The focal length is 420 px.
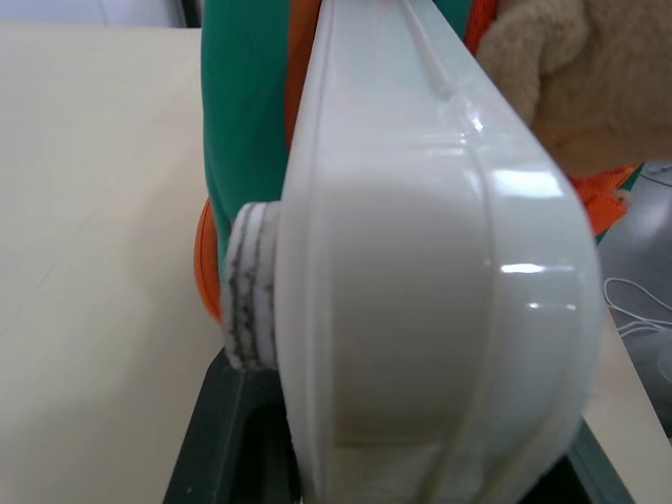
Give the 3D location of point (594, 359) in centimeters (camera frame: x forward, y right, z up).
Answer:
(6.5, 4.1, -1.7)

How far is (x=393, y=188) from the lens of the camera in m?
0.06

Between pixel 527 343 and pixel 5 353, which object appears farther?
pixel 5 353

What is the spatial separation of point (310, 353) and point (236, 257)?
1.8cm

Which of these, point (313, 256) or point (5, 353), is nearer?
point (313, 256)

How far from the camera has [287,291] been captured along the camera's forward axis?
0.06m

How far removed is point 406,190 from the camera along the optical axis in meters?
0.06

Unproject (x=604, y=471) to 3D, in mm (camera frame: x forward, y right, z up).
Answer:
(66, 43, -35)

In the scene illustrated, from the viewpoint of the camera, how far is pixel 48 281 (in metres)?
0.23

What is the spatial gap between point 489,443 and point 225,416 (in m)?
0.04

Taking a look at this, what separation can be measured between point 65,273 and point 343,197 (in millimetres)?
229

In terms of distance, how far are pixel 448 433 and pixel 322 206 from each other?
39 mm

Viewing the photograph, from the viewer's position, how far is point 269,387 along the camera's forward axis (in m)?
0.07

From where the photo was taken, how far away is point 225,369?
68mm

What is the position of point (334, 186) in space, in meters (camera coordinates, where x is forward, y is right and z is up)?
(0.061, 0.000, 0.010)

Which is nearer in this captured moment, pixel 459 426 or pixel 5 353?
pixel 459 426

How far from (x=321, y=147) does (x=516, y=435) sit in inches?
2.08

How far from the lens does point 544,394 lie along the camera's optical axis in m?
0.06

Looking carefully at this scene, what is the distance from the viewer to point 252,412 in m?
0.06

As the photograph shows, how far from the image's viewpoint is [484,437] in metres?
0.06
